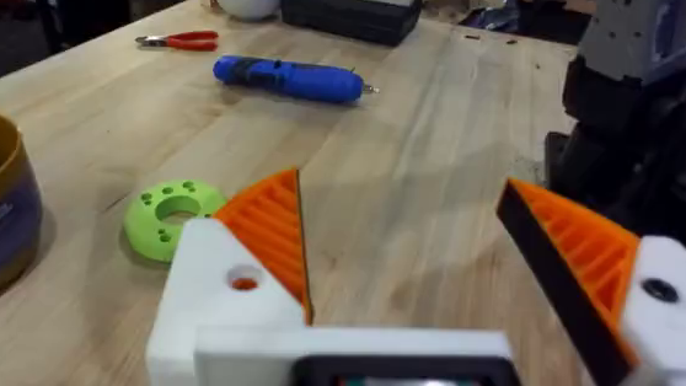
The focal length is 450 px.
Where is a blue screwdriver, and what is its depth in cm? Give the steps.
Location: (305, 80)
Edge pixels: (214, 69), (376, 90)
Span in pixels = sqrt((376 - 214)^2 + (90 - 69)^2) = 163 px
Physical span ≈ 22.9 cm
Distance = focal length * physical span / span in pixels = 450 * 22.9 / 163 = 63.2 cm
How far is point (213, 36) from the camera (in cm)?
76.5
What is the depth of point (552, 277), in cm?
16.2
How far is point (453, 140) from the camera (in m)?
0.547
